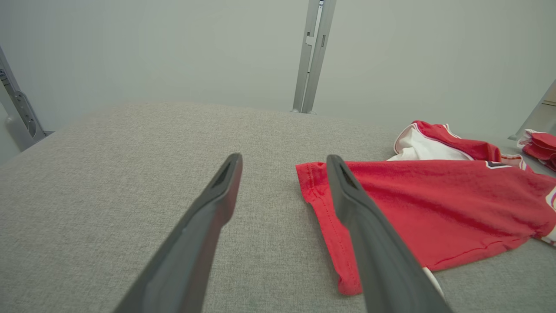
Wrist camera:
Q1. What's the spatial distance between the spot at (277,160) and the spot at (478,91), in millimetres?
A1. They're about 945 mm apart.

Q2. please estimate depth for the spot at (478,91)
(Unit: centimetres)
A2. Around 78.6 cm.

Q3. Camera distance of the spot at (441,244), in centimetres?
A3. Maybe 20.6 cm.

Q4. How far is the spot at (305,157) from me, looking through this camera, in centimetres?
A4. Approximately 30.8 cm.

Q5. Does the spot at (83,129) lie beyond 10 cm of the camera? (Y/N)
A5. Y

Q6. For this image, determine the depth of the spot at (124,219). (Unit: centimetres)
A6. Looks like 20.1 cm.

